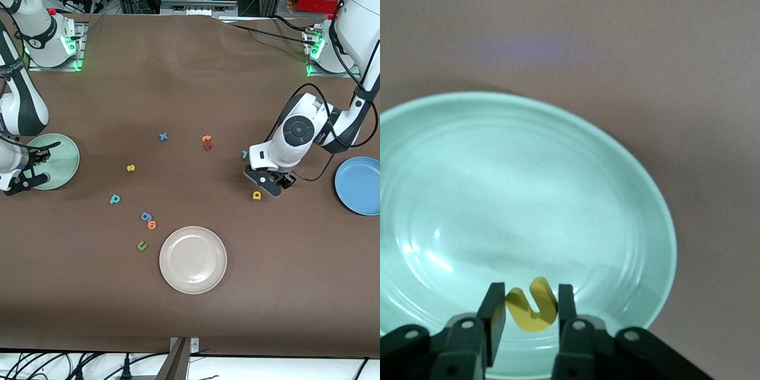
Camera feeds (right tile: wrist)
**What's the depth to the green plate at (457, 205)?**
17.4 centimeters

**Which is closer to the camera if you compare the spot at (570, 351) and the spot at (489, 215)?**
the spot at (570, 351)

**Need depth of the spot at (603, 346) from the camera.**
11.2 centimeters

**Estimate the distance from the camera to the spot at (617, 194).**
16.6 centimeters

**So which is further, the spot at (682, 280) or the spot at (405, 81)?**
the spot at (682, 280)

**How far back from the lens is the spot at (640, 253)?**
17.9 centimeters

